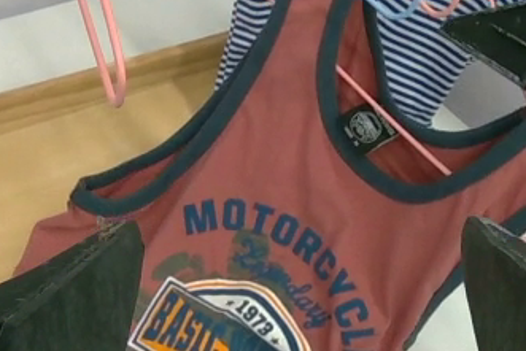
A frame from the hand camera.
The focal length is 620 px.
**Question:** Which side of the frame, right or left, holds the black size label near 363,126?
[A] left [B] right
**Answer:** [B]

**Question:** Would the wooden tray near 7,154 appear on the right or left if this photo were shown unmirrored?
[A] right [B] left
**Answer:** [B]

